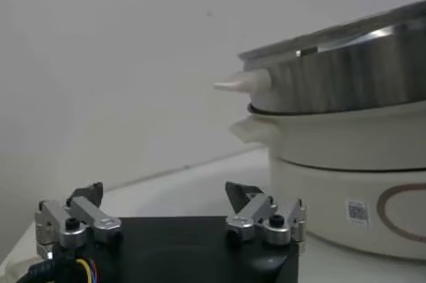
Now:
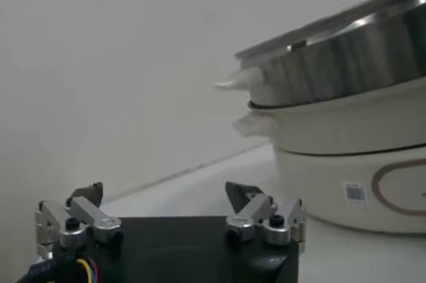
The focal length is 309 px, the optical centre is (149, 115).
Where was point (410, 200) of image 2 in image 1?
[417, 224]
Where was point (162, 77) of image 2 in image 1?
[155, 75]
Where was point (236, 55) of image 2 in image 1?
[239, 56]
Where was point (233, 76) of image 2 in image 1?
[237, 76]
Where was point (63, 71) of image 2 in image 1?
[51, 60]
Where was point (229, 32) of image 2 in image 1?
[227, 32]
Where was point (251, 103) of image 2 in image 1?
[251, 107]
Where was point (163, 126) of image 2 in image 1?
[153, 125]
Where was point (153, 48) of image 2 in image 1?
[147, 43]
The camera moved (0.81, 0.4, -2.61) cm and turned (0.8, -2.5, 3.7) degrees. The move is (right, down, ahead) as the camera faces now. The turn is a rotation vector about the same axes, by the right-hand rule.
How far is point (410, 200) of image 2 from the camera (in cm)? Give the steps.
Same point in image 1: (417, 224)
Lens distortion: too large to triangulate
Depth ≈ 25.8 cm
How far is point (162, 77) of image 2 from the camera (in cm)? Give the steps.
Same point in image 1: (155, 75)
Lens distortion: small
With the camera's turn undone = (155, 75) rotated by (-0.8, 2.5, -3.7) degrees = (166, 79)
Disparity in x = 166 - 162 = 4 px, too small to triangulate
Depth ≈ 70.1 cm
